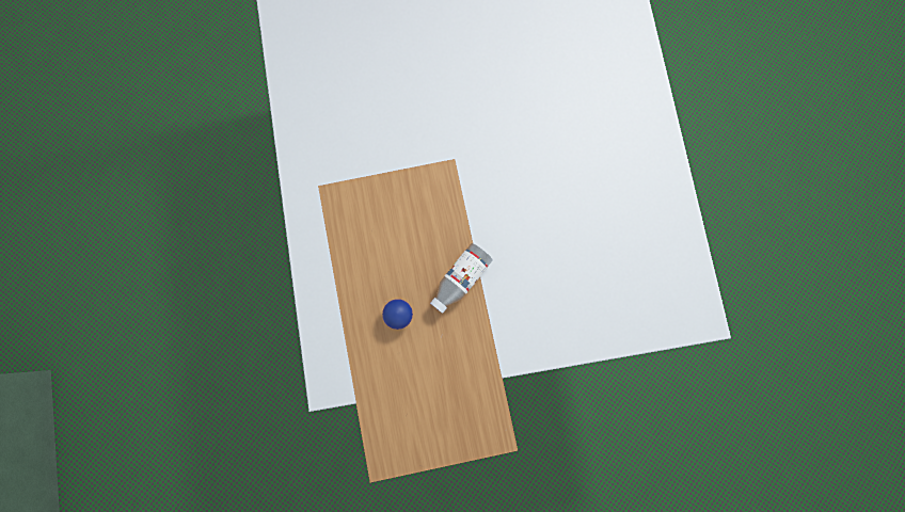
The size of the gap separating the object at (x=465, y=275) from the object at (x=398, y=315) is 3.6 cm.
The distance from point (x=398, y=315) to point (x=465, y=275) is 14.3 cm.
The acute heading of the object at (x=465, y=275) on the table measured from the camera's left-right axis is 51°.
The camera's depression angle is 81°.
